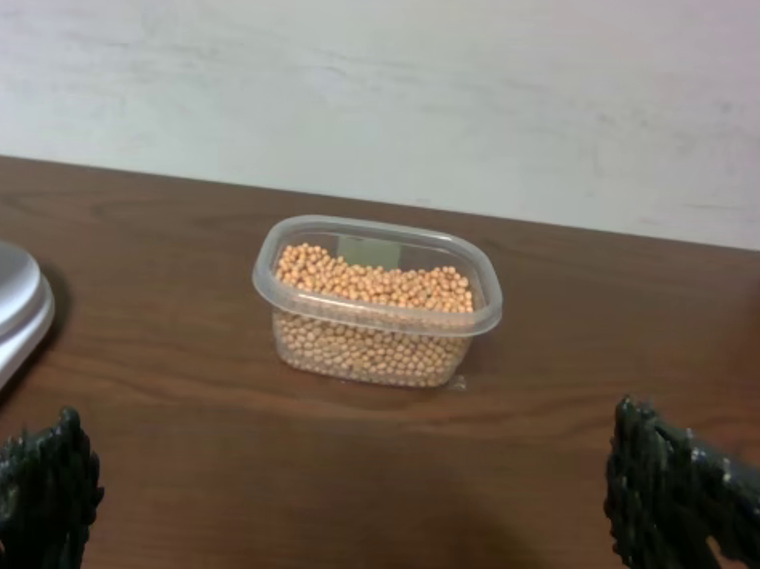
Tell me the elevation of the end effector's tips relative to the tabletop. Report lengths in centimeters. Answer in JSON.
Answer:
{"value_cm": 16.1}
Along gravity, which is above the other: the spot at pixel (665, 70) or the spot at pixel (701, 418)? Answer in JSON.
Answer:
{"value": "spot at pixel (665, 70)"}
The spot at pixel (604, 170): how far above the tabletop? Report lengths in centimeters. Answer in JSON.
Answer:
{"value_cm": 7.2}
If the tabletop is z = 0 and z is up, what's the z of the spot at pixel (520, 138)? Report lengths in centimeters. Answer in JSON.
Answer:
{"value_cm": 9.6}
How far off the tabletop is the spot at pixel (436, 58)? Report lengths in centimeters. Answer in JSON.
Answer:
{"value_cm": 16.6}
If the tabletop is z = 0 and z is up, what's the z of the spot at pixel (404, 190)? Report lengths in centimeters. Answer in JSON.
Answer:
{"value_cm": 2.0}
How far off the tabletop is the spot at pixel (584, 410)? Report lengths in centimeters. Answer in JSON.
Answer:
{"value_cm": 0.0}
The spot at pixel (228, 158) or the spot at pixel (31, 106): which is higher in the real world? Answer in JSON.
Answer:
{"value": "spot at pixel (31, 106)"}
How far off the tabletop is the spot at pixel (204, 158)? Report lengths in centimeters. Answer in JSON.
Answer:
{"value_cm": 3.1}
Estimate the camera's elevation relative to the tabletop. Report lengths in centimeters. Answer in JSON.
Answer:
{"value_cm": 24.0}
